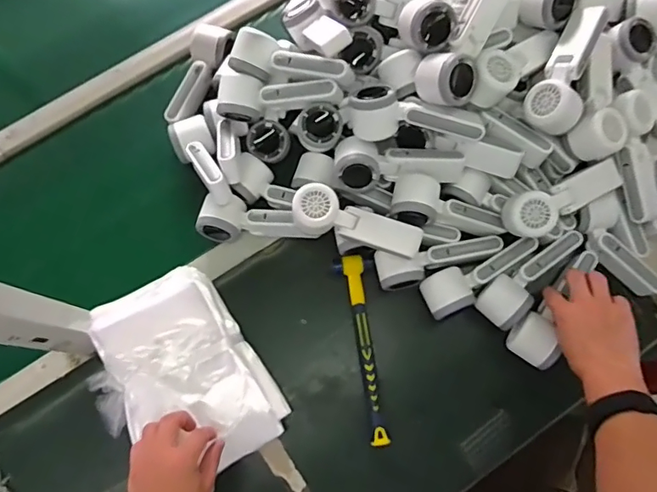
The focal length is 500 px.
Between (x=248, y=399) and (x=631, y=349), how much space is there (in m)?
0.43

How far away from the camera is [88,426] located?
64.3 cm

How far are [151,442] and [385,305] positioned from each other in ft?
1.08

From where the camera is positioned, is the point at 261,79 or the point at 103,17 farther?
the point at 103,17

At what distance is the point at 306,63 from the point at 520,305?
407 mm

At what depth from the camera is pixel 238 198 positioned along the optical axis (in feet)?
2.26

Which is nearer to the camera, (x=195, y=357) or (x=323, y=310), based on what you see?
(x=195, y=357)

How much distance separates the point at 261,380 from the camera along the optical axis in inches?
24.90

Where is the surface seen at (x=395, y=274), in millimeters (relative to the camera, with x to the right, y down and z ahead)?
(88, 37, 652)

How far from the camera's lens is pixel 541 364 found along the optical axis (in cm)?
62.2

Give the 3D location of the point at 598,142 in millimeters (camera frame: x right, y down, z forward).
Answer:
(334, -128, 620)

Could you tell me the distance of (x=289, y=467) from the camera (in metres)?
0.63

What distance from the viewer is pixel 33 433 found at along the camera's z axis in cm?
62.6

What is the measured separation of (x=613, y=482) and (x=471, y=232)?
333 millimetres

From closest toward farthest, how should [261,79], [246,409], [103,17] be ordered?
[246,409] → [261,79] → [103,17]

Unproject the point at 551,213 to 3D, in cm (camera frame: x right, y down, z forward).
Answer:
(27.4, -4.0, 61.8)

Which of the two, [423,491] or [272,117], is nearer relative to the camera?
[423,491]

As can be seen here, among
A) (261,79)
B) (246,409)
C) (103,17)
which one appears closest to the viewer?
(246,409)

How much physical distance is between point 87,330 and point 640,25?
792 mm

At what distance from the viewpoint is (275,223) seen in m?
0.68

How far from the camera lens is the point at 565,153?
650 mm

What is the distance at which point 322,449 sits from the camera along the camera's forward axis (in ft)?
2.09

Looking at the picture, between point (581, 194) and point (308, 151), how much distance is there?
0.36 metres
